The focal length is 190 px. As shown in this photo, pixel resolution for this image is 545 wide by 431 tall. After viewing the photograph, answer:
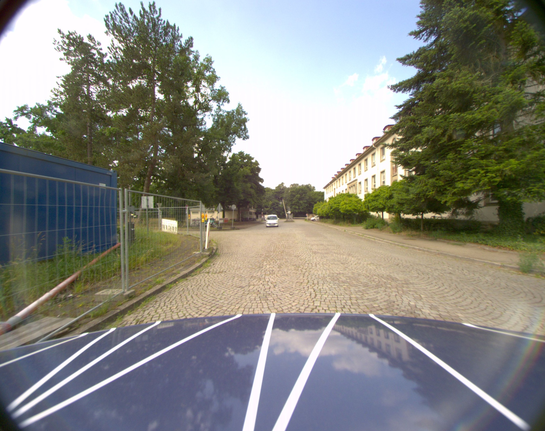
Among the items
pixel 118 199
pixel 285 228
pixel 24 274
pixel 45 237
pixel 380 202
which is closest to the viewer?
pixel 118 199

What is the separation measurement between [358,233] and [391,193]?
5149mm

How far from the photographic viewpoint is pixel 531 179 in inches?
255

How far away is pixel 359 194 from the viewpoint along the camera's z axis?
36084mm

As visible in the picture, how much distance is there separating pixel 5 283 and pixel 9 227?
65.3 inches

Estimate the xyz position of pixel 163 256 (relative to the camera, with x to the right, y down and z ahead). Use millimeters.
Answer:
(-4099, 1448, 7125)

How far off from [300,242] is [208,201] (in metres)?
25.3

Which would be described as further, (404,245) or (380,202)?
(380,202)

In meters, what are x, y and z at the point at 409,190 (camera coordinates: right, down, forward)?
(7.38, -1.47, 10.39)

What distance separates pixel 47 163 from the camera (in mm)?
4845

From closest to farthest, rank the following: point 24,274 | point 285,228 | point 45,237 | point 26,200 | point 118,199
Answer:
point 118,199 < point 24,274 < point 26,200 < point 45,237 < point 285,228

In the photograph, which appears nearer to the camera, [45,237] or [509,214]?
[45,237]

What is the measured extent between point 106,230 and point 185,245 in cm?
388

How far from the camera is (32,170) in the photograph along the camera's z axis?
4.58m

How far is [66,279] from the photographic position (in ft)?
13.1

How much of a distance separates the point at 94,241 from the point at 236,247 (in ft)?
18.4

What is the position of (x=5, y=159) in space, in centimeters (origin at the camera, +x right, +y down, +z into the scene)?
(-578, -125, 413)

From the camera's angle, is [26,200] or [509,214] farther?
[509,214]

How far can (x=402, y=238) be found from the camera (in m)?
13.6

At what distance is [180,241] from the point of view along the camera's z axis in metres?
10.5

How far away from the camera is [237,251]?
355 inches

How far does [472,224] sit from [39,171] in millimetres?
20287

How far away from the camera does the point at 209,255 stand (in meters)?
7.21
